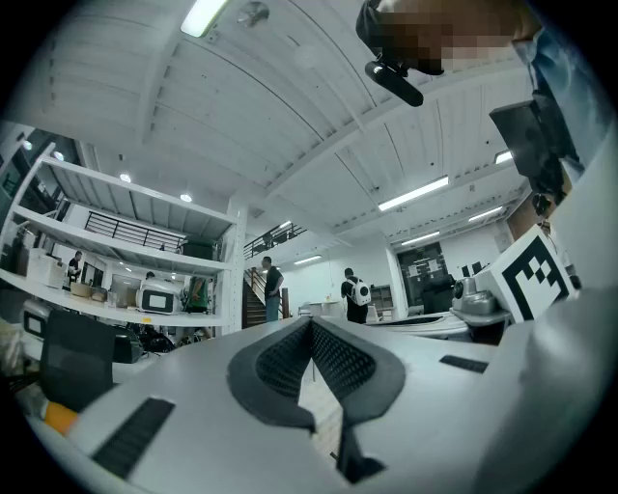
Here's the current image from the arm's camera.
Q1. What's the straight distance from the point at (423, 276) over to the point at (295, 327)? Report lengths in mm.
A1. About 6388 millimeters

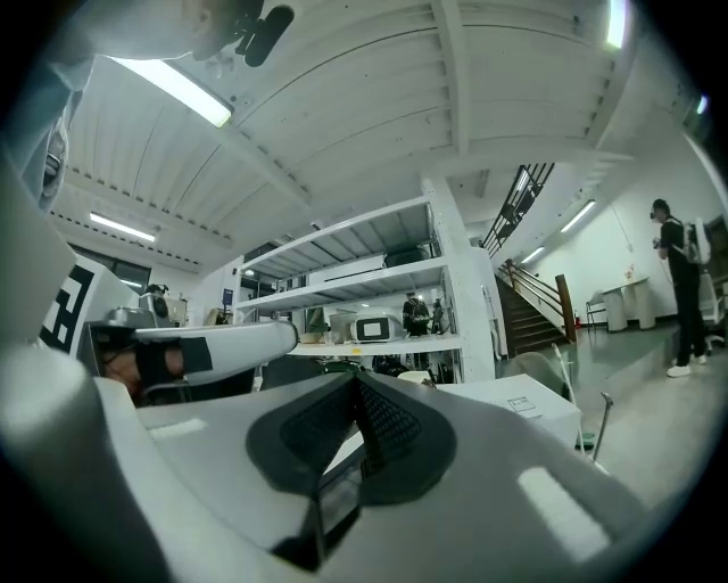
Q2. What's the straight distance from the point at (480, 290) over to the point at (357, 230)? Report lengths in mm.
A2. About 986 millimeters

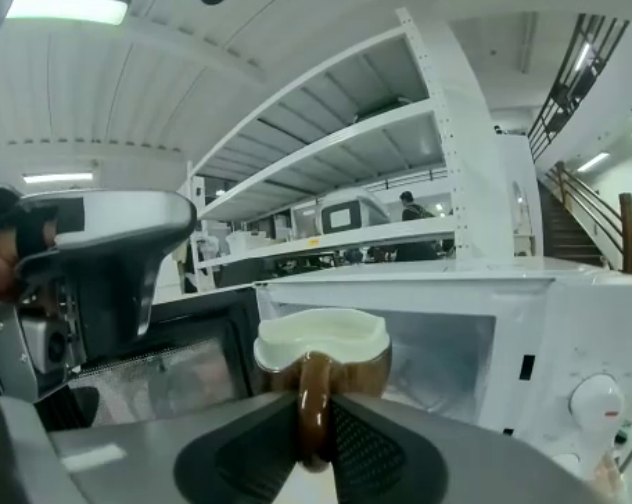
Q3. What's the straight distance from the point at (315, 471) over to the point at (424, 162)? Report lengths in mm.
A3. About 1347 millimeters

